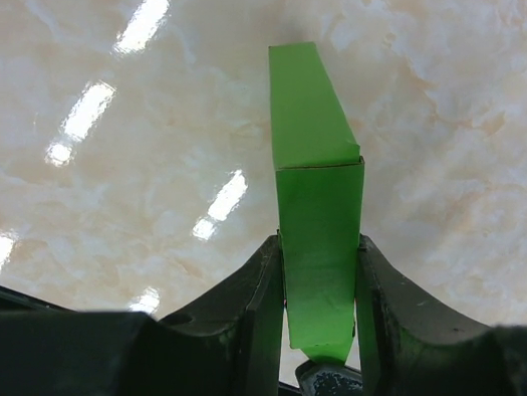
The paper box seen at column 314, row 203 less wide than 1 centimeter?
no

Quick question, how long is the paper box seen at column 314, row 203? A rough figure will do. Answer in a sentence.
Physically, the paper box seen at column 314, row 203 is about 14 centimeters in length.

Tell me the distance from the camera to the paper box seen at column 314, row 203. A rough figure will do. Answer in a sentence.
The camera depth at the paper box seen at column 314, row 203 is 11 centimeters.

